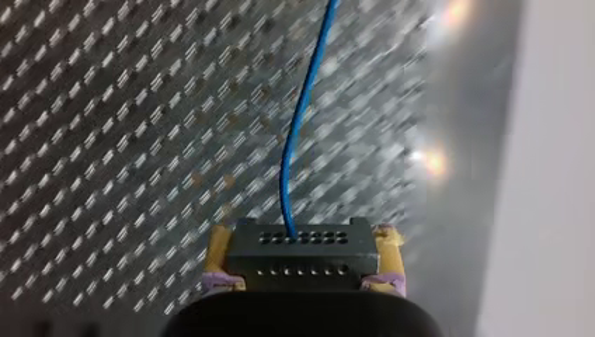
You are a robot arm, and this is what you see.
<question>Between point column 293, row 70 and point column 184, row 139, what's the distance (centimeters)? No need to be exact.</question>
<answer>Best guess: 8 centimeters.</answer>
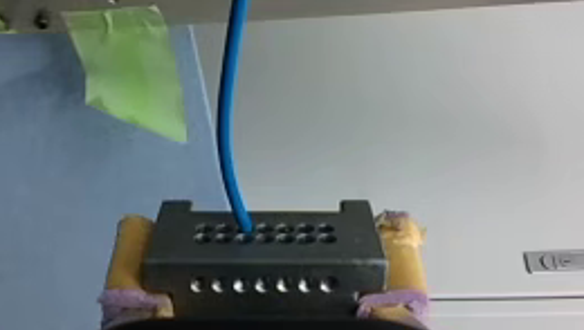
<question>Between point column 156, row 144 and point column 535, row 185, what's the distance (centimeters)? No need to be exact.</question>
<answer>Best guess: 42 centimeters.</answer>
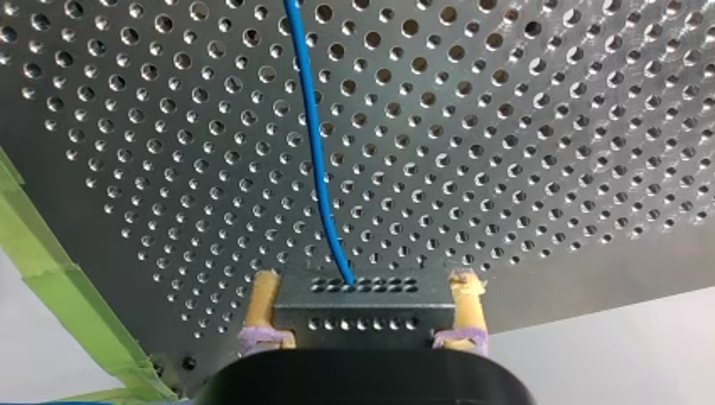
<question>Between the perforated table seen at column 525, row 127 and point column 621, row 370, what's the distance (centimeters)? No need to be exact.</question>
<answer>Best guess: 25 centimeters.</answer>
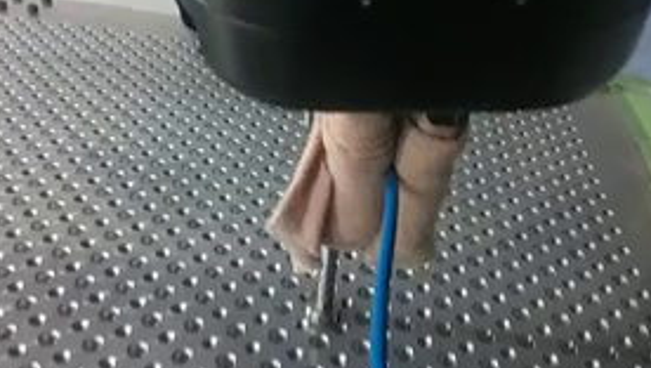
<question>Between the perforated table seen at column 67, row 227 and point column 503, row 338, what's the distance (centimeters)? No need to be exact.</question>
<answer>Best guess: 24 centimeters.</answer>
